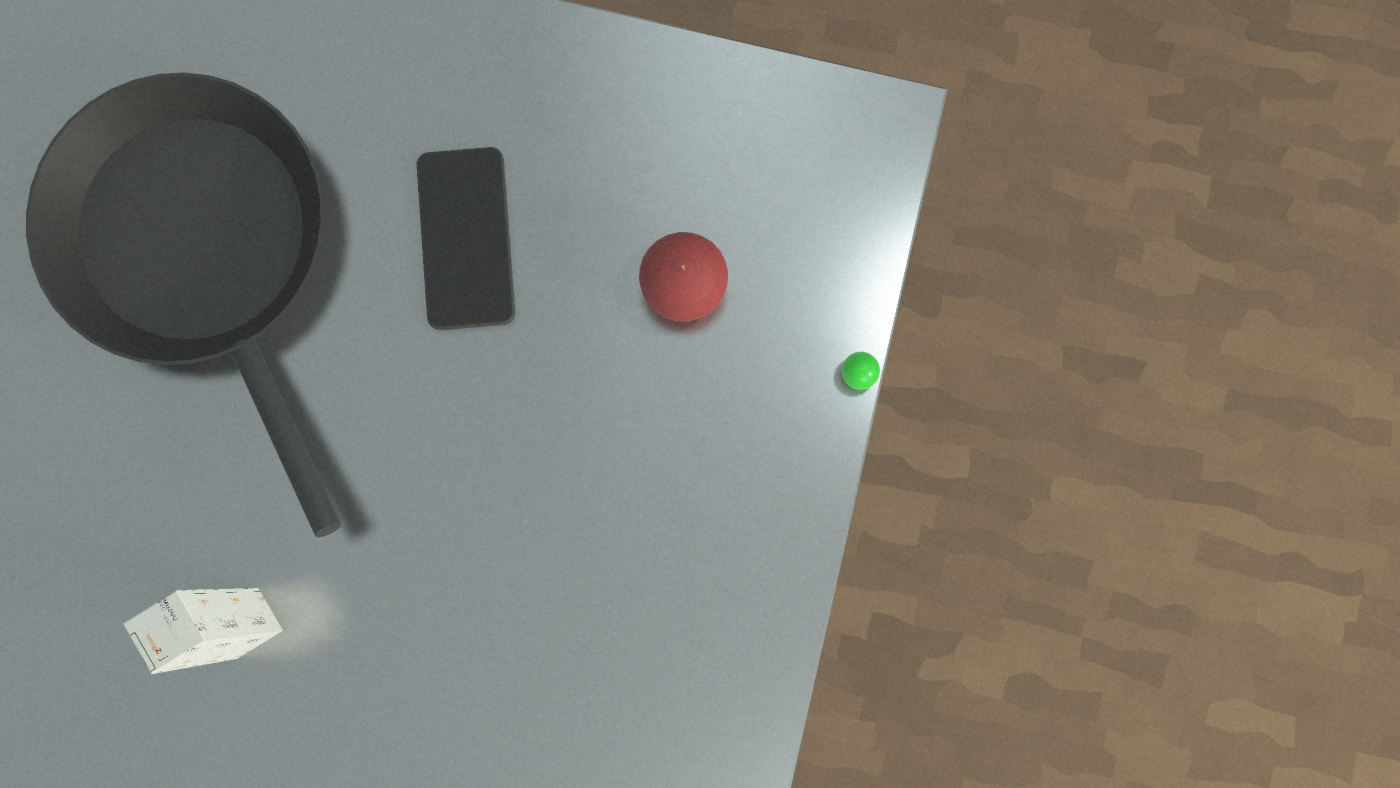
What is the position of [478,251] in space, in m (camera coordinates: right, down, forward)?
(-0.183, -0.118, 1.334)

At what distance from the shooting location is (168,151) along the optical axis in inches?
53.01

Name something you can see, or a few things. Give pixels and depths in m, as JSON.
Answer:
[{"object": "ball", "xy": [860, 370], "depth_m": 1.301}, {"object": "pan", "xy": [183, 236], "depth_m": 1.338}]

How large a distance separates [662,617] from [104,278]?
539mm

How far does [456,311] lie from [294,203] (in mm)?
165

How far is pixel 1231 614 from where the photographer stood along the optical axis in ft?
6.46

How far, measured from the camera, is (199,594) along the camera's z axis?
1.15m

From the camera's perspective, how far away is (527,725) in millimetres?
1299

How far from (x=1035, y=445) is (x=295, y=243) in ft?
3.32

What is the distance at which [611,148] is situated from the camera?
135.2 cm

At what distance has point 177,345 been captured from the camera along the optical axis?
4.317ft

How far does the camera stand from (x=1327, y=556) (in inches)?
77.85

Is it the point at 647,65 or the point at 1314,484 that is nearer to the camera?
the point at 647,65

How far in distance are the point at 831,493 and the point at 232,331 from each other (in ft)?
1.67

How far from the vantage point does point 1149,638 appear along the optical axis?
196.6 centimetres

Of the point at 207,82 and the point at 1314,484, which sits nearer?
the point at 207,82

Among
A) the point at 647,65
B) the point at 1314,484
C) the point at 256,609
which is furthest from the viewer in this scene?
the point at 1314,484

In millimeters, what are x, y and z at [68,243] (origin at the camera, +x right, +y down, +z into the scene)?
(-520, -124, 1328)
